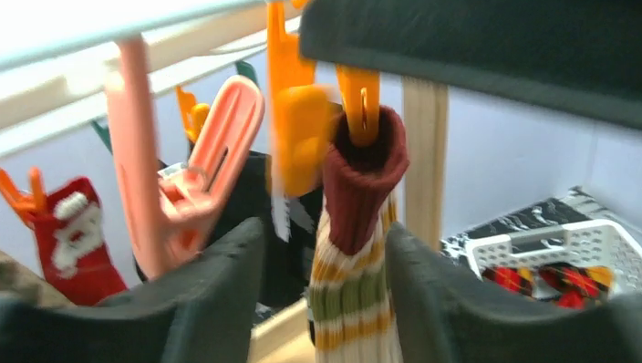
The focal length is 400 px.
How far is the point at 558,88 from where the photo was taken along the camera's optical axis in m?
0.064

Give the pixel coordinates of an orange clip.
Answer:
(358,105)

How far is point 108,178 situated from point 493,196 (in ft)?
2.088

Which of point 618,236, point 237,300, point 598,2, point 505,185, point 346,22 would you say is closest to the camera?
point 598,2

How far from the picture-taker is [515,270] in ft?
1.914

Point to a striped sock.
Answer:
(351, 270)

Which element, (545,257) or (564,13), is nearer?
(564,13)

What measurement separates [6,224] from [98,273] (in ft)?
0.717

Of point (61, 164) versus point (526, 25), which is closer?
point (526, 25)

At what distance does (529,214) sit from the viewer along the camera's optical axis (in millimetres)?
743

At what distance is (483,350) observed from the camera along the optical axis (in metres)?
0.061

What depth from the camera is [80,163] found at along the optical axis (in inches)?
19.10

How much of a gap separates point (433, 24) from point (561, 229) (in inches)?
23.71

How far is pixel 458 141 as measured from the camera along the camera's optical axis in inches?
25.68

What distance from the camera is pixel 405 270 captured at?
0.119 m

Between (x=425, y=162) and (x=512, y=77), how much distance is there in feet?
1.106

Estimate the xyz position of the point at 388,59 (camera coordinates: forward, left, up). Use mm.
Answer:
(79, -14, 25)

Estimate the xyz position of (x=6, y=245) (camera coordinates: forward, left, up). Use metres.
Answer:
(0.496, 0.393, -0.081)

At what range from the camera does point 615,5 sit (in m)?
0.060
